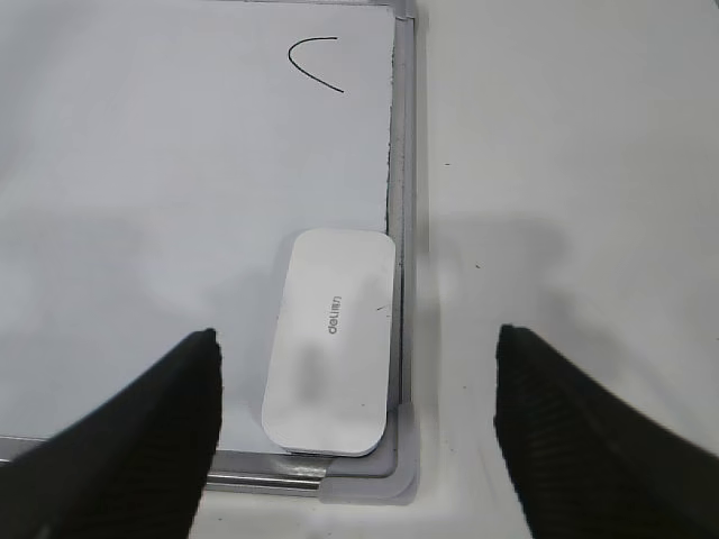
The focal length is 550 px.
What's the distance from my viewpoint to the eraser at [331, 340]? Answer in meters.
Around 0.29 m
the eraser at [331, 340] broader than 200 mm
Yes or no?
No
